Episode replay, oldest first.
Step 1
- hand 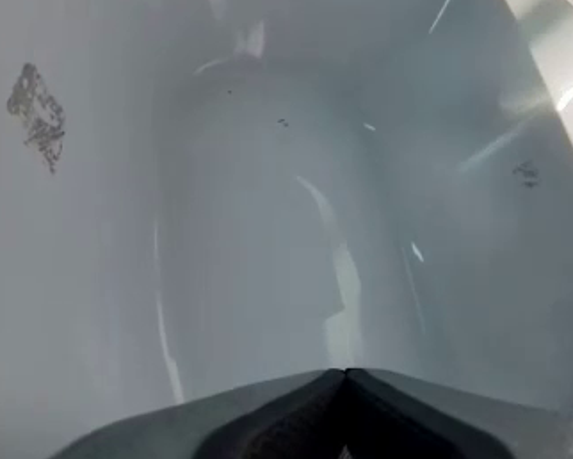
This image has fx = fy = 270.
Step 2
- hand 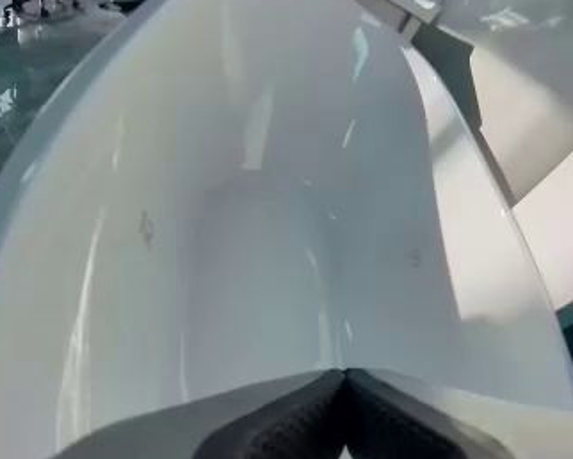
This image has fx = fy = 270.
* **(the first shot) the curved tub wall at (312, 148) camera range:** 48.9 cm.
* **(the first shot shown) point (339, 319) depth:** 37.6 cm.
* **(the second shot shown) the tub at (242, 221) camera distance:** 75.9 cm.
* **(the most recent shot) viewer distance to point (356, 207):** 75.7 cm.
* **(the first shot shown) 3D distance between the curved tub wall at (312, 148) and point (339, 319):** 30.6 cm.
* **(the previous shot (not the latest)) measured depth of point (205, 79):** 46.4 cm.
